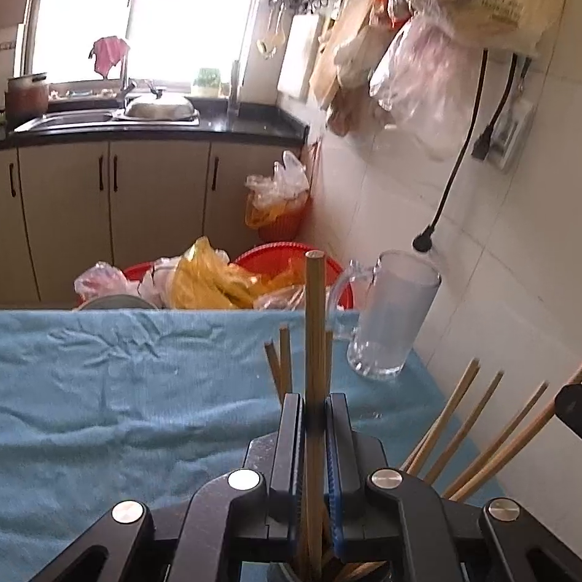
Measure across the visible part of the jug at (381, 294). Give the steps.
Actual span ≈ 16.2 cm
Endpoints: (350, 364), (402, 251)
Span in the image = √((402 - 350)² + (364 - 251)²) = 124 px
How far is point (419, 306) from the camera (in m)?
0.431
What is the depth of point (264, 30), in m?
1.368
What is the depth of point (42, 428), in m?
0.299
